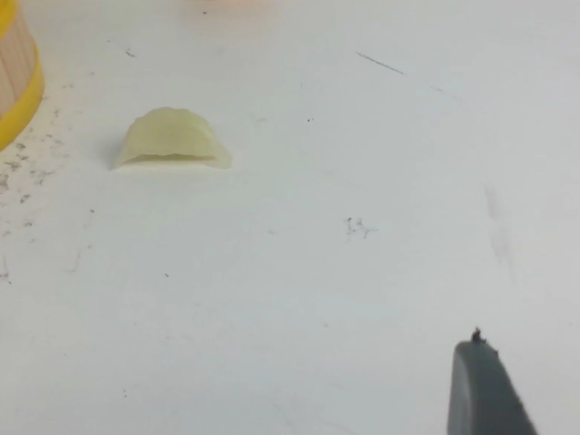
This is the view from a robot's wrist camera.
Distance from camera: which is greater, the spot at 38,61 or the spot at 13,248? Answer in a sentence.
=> I'd go with the spot at 38,61.
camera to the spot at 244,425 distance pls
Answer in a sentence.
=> I'd say 24.3 cm.
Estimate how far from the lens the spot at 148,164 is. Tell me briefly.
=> 35.8 cm or so.
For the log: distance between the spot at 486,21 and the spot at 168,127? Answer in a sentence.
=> It's about 24.3 cm.
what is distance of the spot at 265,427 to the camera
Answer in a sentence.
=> It's 24.2 cm away.
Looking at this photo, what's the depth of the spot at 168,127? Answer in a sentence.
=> Its depth is about 34.6 cm.
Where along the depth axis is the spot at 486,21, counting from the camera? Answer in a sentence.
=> Its depth is about 46.2 cm.
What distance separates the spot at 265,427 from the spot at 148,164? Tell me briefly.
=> About 16.8 cm apart.
